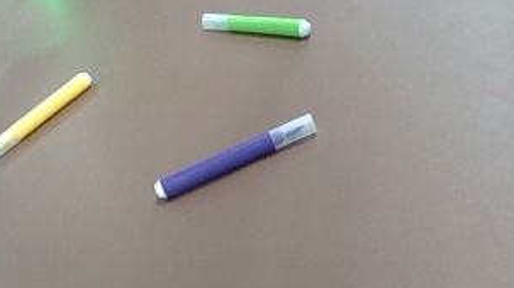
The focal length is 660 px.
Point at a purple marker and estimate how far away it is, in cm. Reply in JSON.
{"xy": [260, 146], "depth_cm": 50.1}
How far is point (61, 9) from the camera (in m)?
0.844
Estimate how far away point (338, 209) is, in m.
0.442
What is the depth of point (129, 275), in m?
0.458
